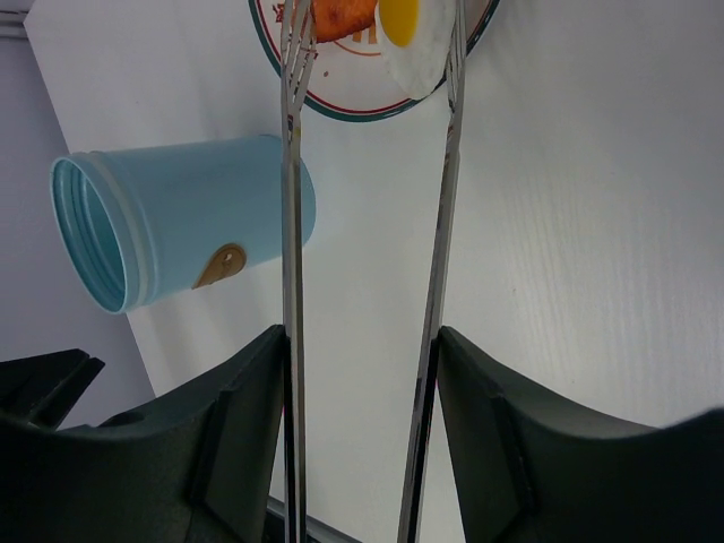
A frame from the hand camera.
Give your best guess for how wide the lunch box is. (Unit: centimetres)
9.9 centimeters
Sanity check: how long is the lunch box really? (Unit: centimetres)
15.7 centimeters
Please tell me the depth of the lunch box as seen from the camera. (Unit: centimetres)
28.3 centimeters
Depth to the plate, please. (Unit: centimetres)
28.9 centimeters
